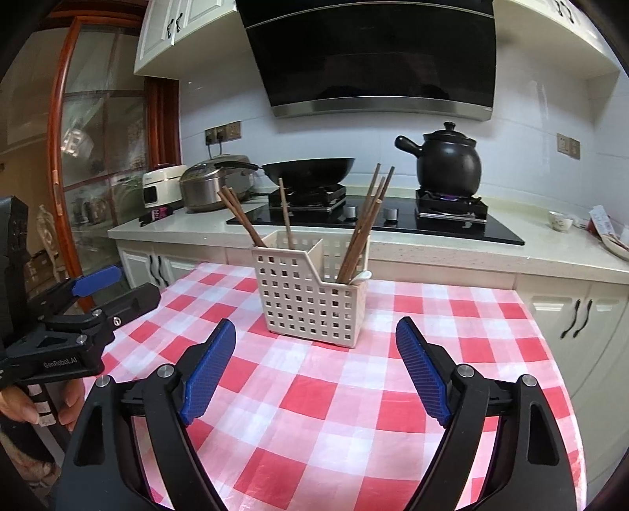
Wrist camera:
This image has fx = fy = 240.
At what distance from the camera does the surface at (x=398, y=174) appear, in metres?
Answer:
0.937 m
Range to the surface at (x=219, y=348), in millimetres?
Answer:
93 mm
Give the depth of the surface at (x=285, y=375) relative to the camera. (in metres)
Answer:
0.290 m
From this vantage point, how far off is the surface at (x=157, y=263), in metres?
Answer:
0.785 m
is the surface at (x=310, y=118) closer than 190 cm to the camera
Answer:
Yes
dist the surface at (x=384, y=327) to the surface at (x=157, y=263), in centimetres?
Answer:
83.4 cm
